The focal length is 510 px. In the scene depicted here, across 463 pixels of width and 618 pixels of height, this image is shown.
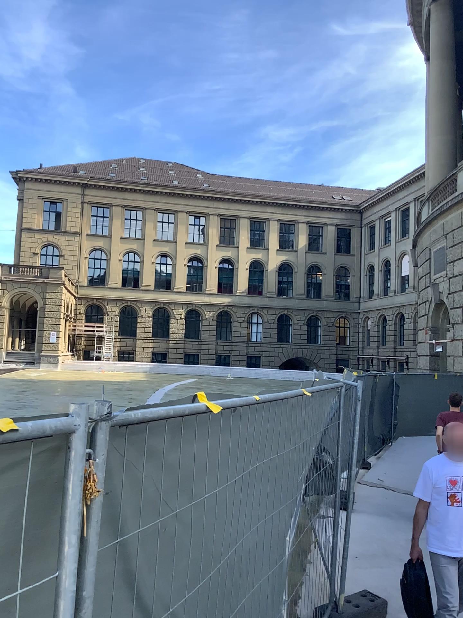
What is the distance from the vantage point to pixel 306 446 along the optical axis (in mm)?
3219

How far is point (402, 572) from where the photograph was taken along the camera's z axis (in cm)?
378

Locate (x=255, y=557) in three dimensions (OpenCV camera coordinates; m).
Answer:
(0.14, 1.44, 2.90)

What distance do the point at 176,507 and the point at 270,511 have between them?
1037 millimetres

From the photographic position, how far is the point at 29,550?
122 cm

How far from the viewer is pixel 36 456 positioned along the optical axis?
1.11 m

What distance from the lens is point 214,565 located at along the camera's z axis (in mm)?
2275

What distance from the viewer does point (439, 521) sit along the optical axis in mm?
3641

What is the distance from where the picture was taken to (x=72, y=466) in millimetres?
1119

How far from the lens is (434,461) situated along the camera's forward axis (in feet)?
12.1

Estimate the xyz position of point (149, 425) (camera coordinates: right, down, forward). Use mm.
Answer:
(-242, 365, 1531)

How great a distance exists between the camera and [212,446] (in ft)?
6.84

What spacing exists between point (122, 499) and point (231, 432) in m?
0.82

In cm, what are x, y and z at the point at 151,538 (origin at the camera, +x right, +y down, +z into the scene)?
(-28, 85, 185)
